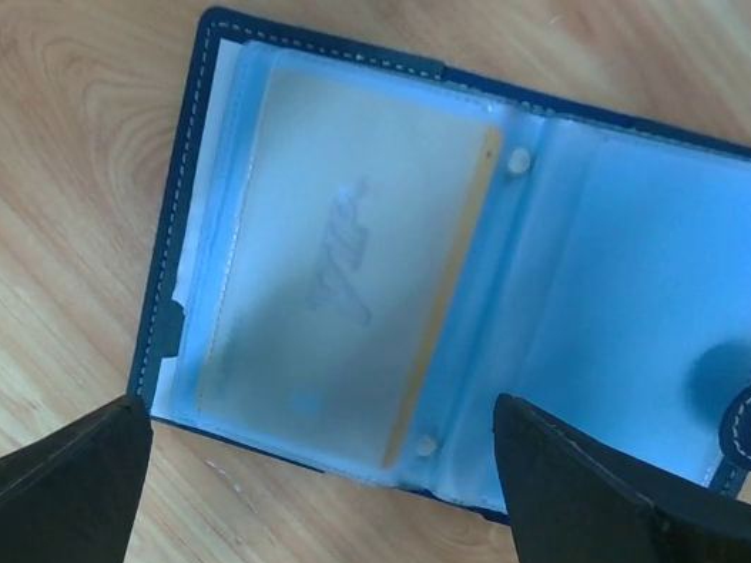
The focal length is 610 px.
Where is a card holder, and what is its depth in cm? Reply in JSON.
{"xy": [459, 243], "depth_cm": 14.1}
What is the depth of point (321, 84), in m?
0.140
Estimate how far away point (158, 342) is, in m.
0.161
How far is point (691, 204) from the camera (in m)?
0.132
